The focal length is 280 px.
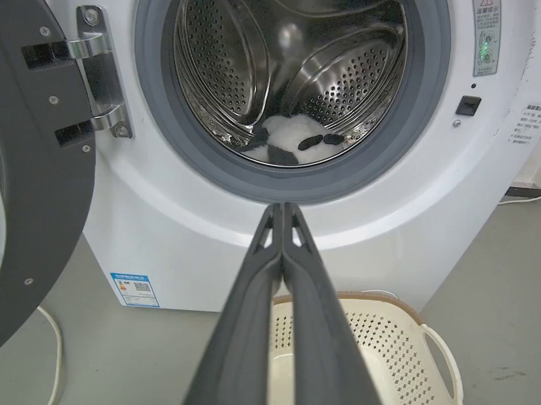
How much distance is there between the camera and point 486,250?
2.509 ft

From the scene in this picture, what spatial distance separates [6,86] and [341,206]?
0.379 meters

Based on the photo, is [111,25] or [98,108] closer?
[111,25]

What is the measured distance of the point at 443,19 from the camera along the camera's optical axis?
24.4cm

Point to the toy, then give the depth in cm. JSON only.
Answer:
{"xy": [292, 137], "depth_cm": 52.8}

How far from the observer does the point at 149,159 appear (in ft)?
1.225

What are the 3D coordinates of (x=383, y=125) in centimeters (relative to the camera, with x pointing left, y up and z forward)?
(-15.0, 10.4, 35.6)

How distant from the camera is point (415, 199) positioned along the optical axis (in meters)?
0.374

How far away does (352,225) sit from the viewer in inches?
16.42

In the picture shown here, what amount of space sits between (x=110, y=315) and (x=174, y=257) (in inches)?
10.29

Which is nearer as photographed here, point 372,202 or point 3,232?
point 3,232

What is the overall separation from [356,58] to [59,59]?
1.885 feet

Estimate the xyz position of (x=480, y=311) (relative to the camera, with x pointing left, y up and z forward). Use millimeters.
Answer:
(-500, -263, 615)

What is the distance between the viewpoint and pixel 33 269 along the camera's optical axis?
30.0cm

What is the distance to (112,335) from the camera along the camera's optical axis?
0.561 metres

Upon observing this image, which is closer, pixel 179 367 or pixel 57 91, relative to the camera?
pixel 57 91

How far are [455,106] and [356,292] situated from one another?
331 mm

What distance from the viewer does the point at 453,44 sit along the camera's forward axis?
26.0 cm
